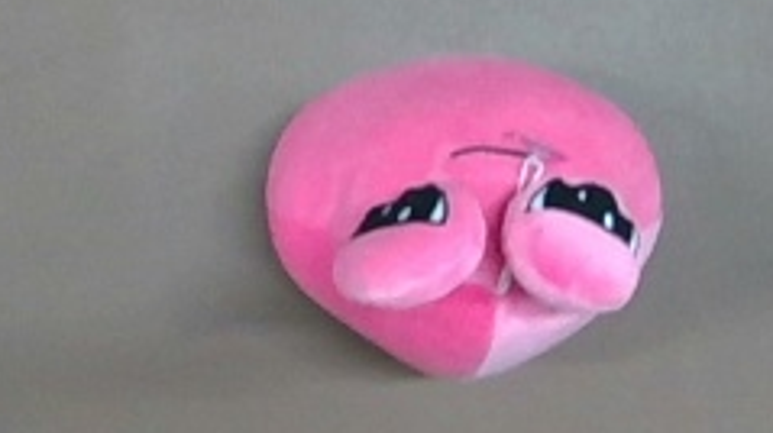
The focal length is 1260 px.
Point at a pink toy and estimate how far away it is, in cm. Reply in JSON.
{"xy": [460, 208], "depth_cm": 48.8}
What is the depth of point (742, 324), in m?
0.677
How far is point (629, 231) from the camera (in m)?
0.501
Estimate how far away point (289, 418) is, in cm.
67.6
